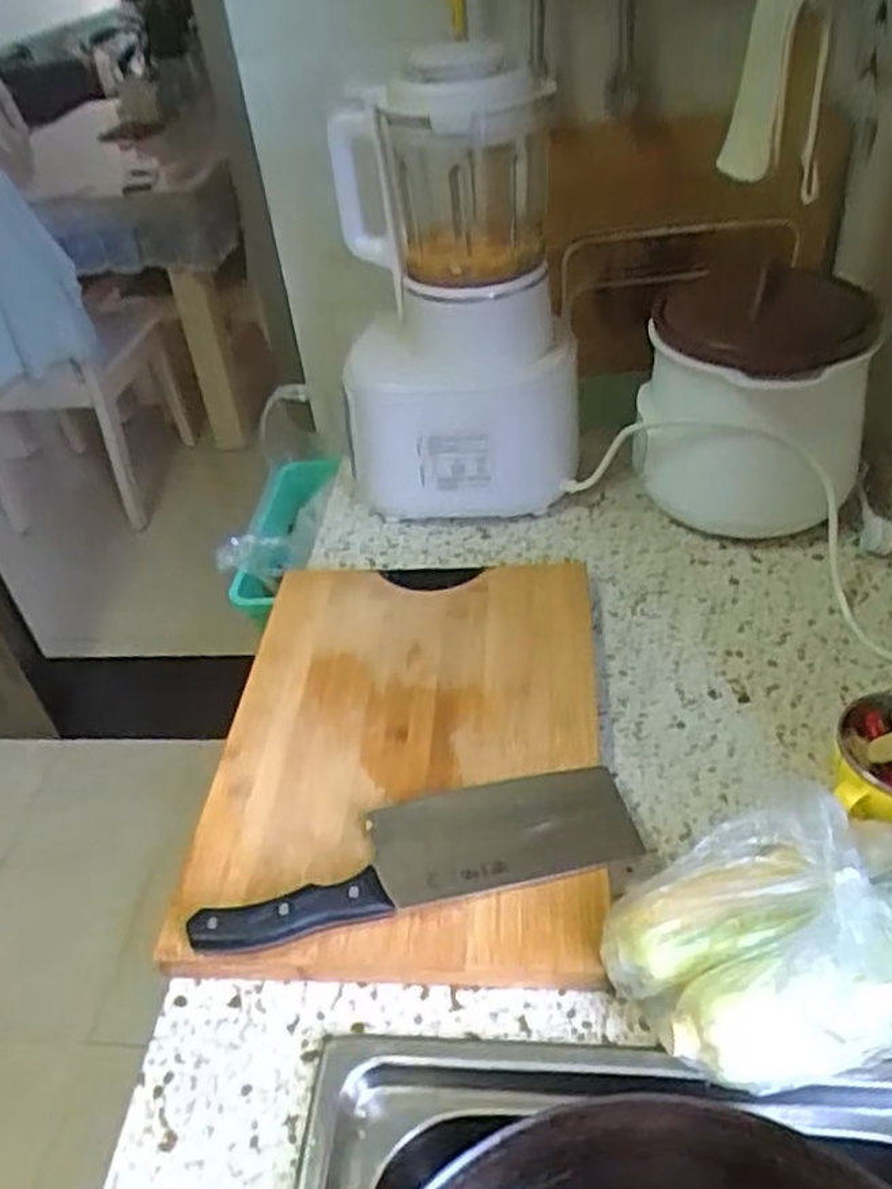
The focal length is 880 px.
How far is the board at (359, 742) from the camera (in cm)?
69.2
